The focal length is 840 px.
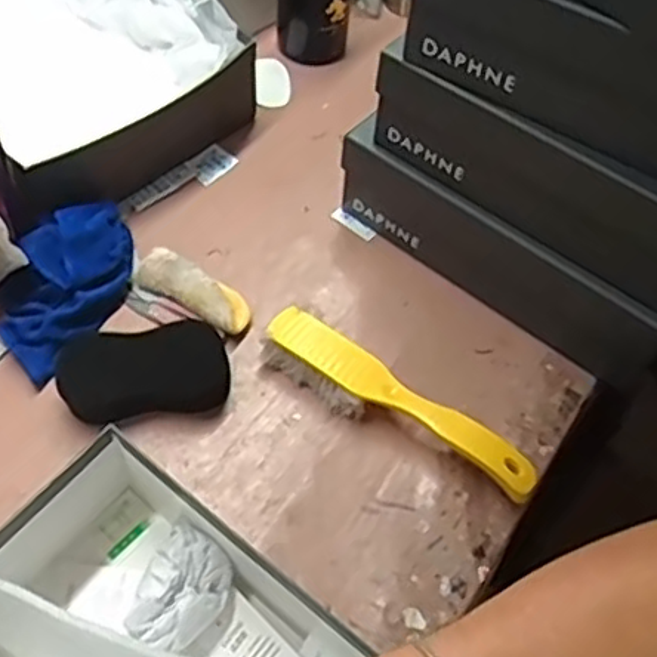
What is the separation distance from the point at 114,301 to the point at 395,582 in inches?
12.08

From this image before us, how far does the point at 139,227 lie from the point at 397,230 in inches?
9.05

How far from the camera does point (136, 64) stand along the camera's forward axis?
2.590 ft

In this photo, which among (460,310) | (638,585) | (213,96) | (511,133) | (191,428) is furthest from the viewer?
(213,96)

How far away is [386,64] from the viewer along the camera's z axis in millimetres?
623

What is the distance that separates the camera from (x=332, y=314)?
713mm

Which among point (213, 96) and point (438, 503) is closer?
point (438, 503)

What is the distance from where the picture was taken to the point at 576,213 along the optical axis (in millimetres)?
595

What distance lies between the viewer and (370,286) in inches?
28.75

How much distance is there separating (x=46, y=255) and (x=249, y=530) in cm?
26.9

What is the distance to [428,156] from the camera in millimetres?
664

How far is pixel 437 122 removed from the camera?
2.061ft

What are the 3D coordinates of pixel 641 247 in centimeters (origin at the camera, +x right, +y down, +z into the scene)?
(21.3, -5.6, 57.9)

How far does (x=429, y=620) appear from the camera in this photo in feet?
1.904

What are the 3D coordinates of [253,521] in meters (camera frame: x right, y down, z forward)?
(-0.053, 0.136, 0.613)

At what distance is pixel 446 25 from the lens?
56.4cm

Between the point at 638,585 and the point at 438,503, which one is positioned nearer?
the point at 638,585

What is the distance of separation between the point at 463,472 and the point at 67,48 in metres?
0.544

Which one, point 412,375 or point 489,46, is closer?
point 489,46

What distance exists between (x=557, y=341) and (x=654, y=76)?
263 millimetres

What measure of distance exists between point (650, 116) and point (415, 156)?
19.6cm

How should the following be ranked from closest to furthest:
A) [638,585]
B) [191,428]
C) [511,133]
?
[638,585] < [511,133] < [191,428]

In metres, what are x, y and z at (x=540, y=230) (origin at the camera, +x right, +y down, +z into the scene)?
(0.158, -0.074, 0.630)
